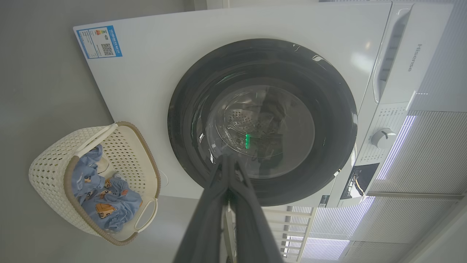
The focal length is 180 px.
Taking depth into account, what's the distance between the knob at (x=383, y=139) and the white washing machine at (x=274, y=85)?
Approximately 0.300 metres.
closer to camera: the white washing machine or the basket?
It's the white washing machine.
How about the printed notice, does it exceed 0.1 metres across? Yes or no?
No
